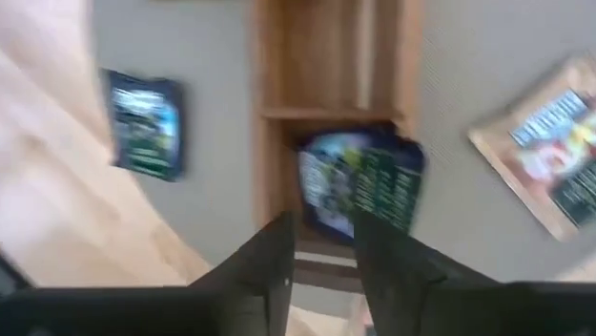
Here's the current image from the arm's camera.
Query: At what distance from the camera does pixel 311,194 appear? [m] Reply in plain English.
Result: Pixel 311,194 has a depth from the camera of 0.174 m.
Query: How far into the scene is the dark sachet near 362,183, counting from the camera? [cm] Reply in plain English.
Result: From the viewpoint of this photo, the dark sachet near 362,183 is 14.6 cm away.
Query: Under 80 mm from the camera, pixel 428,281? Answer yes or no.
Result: yes
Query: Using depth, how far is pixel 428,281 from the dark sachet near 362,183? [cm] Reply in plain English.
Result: The segment joining pixel 428,281 and the dark sachet near 362,183 has a length of 8.8 cm.
